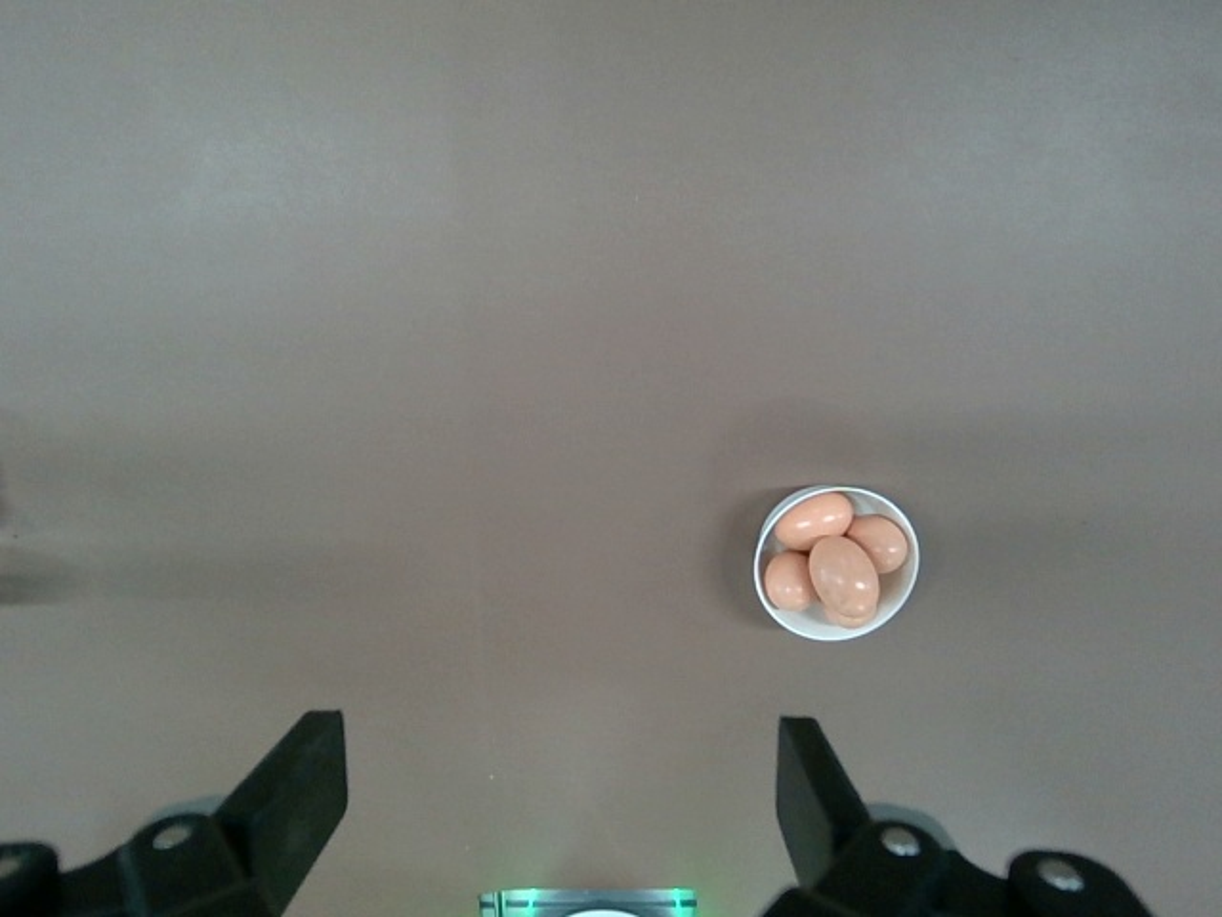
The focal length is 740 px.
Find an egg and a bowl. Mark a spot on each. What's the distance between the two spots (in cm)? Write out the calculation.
Egg: at (821, 516), depth: about 53.0 cm
Bowl: at (808, 621), depth: about 54.6 cm
Difference across the image: about 7.9 cm
Depth difference = 54.6 - 53.0 = 1.6 cm
Straight-line distance = sqrt(difference across the image^2 + depth difference^2) = sqrt(7.9^2 + 1.6^2) = 8.1 cm
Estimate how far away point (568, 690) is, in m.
0.61
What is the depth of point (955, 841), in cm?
64.3
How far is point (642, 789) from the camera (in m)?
0.64
